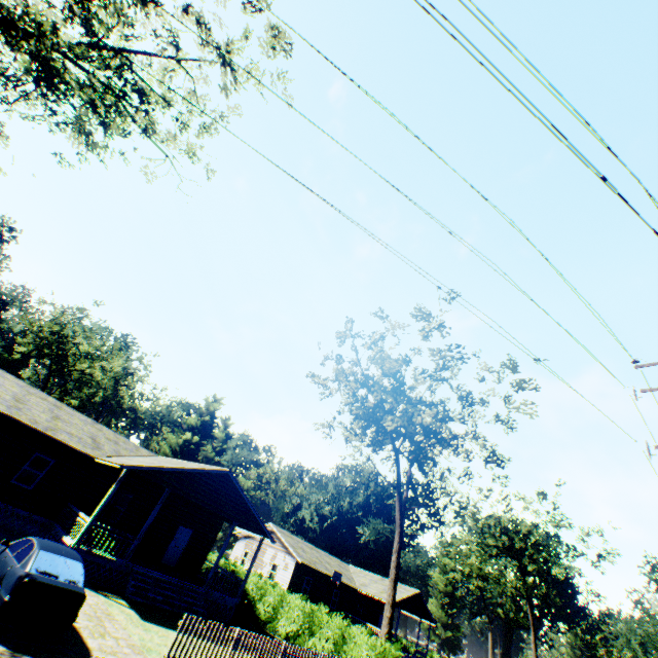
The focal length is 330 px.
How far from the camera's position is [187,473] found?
1862 cm

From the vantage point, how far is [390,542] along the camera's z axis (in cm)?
5309

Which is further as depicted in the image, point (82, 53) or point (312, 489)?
point (312, 489)

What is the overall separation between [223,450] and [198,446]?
9604 mm

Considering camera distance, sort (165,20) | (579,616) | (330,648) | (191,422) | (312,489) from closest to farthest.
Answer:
(165,20) → (330,648) → (191,422) → (312,489) → (579,616)

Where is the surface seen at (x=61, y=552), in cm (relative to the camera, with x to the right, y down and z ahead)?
(-768, 641, 944)

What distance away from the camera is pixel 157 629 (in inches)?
502

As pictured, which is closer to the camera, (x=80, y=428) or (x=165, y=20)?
(x=165, y=20)

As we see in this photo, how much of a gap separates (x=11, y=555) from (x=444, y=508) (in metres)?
28.8

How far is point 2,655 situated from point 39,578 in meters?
1.50

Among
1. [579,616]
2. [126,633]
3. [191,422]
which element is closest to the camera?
[126,633]

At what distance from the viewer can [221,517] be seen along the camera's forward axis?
2177cm

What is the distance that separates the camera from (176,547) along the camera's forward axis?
22094 mm

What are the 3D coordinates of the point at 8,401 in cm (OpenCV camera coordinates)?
(-1716, 388, 1762)

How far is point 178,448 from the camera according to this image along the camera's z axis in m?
58.0

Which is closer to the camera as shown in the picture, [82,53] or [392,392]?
[82,53]

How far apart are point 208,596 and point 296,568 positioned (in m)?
17.3

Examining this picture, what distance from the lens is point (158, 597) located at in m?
15.6

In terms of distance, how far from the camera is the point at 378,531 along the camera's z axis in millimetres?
52125

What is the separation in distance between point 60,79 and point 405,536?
6657cm

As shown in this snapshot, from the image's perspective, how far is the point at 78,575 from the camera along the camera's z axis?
9.23 metres

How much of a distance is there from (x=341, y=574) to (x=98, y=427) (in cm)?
2865

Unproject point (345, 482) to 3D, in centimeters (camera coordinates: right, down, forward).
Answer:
(336, 3048, 6525)
